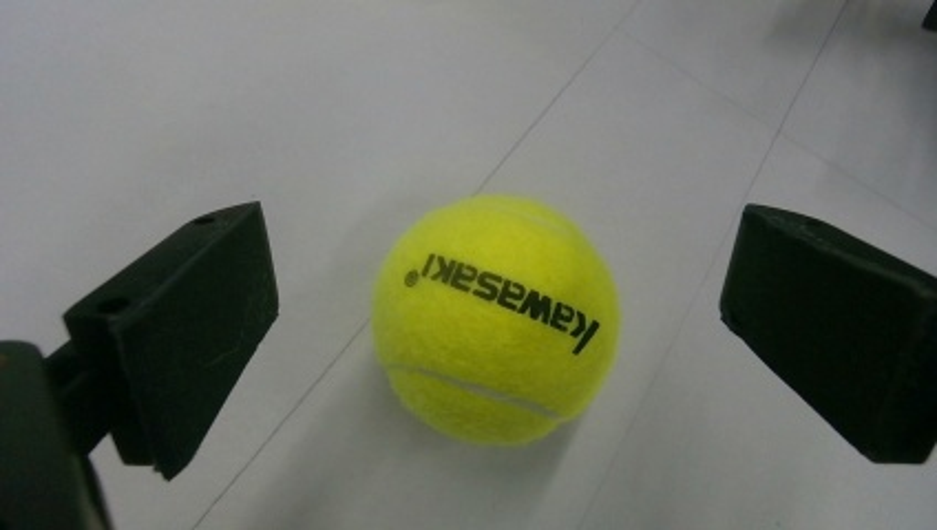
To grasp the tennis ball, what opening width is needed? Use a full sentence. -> The tennis ball is roughly 0.06 m across.
